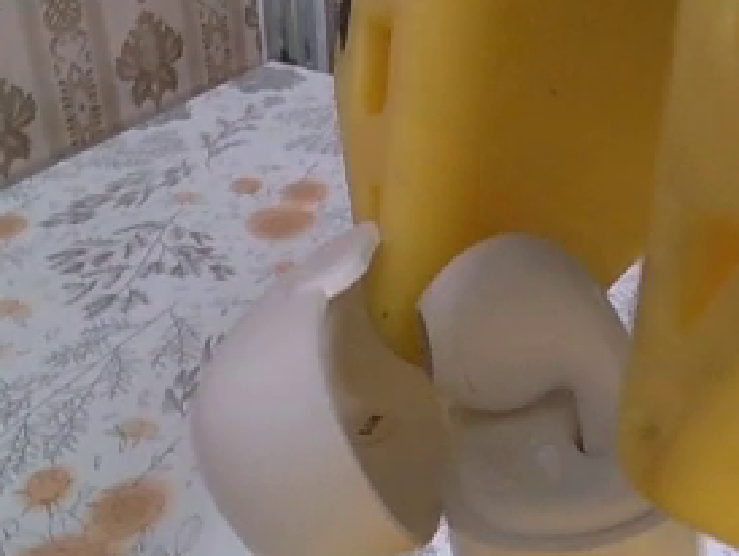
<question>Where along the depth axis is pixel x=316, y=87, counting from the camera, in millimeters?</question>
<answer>843 millimeters</answer>
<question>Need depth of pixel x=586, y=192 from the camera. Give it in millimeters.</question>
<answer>101 millimeters</answer>
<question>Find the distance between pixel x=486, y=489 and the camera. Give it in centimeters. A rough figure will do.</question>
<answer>8 centimeters</answer>
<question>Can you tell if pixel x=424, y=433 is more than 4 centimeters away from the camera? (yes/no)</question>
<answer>yes</answer>
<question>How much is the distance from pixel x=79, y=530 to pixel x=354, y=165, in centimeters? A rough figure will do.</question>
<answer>38 centimeters</answer>
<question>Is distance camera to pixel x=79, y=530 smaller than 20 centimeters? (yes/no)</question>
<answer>no</answer>
